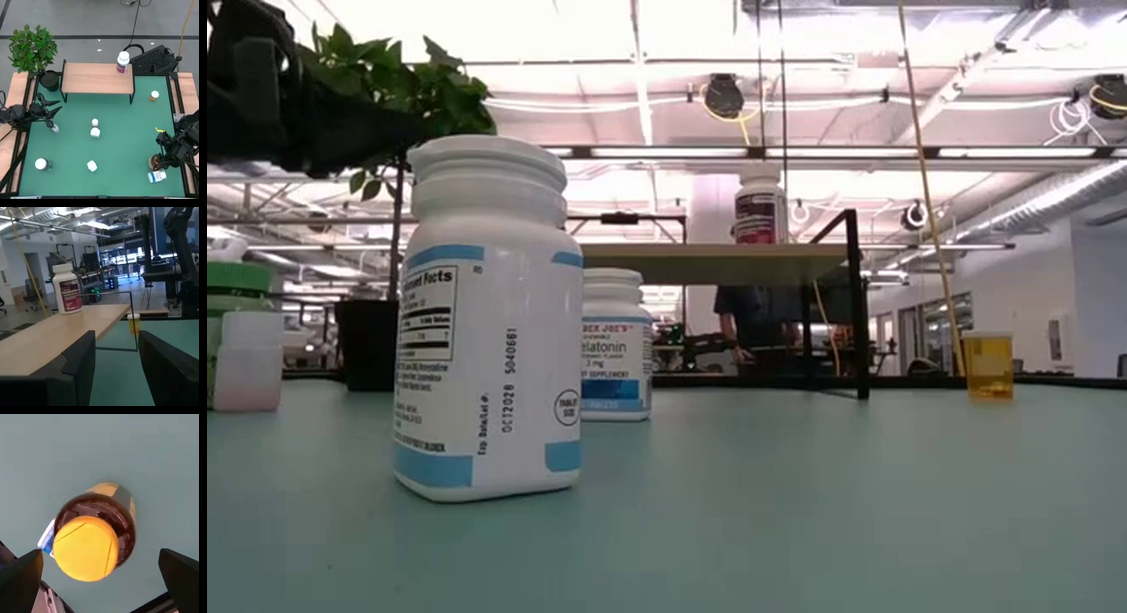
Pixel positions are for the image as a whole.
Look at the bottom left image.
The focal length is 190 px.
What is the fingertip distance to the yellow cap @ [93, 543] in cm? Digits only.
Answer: 2.2
